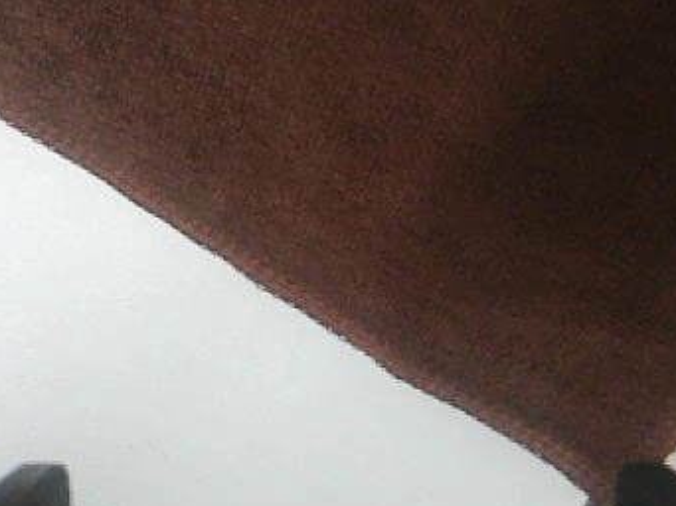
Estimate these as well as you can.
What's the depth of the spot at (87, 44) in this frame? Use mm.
About 198 mm.
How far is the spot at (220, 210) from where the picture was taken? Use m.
About 0.205 m.
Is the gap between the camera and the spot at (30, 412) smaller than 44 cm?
Yes.
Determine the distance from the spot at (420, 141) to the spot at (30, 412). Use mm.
About 128 mm.
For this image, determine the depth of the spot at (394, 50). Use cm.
About 17.9 cm.
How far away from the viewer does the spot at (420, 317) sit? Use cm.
About 20.1 cm.
